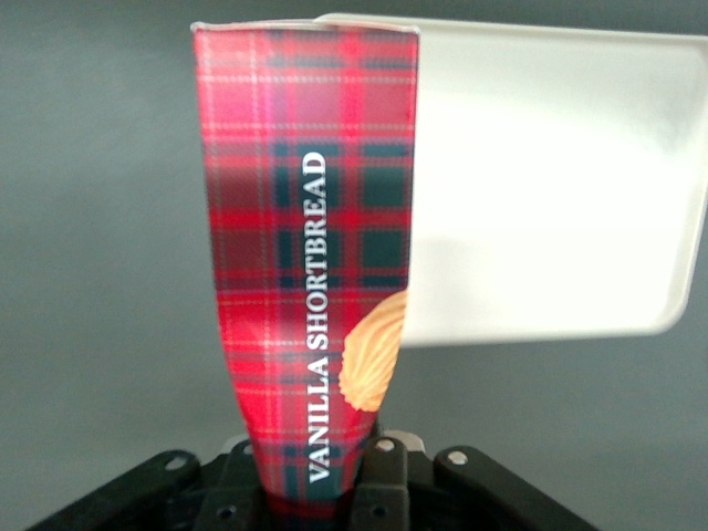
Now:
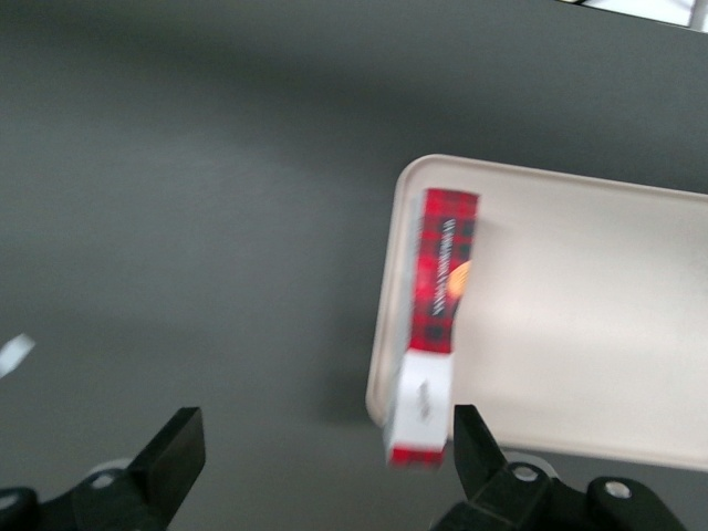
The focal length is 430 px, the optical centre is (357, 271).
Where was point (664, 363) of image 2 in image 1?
[608, 235]
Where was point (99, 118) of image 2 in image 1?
out of view
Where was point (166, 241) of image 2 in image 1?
[8, 171]
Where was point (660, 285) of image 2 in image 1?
[601, 150]
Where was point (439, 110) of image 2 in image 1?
out of view
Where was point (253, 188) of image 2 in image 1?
[109, 87]
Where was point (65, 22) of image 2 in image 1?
out of view
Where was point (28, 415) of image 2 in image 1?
out of view
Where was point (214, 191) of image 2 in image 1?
[55, 97]
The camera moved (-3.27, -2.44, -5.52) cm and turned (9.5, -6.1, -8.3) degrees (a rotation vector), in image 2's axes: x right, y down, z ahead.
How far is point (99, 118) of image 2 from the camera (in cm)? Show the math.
Match in image 1: out of view, so can't triangulate
Depth ≈ 40.0 cm
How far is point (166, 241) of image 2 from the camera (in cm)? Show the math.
Match in image 1: (8, 171)
Lens distortion: small
Without the rotation = (8, 171) rotated by (-9.5, 6.1, 8.3) degrees = (98, 207)
Disparity in x = 98 − 166 = -68 px
Pixels from centre = 98 − 357 = -259 px
Depth = (focal length × move right − pixels from centre × move ahead) / disparity = (430 × (-3.27) − (-259) × (-5.52)) / (-68) = (-1406.1 − 1429.68) / (-68) = -2835.78 / (-68) = 41.7 cm
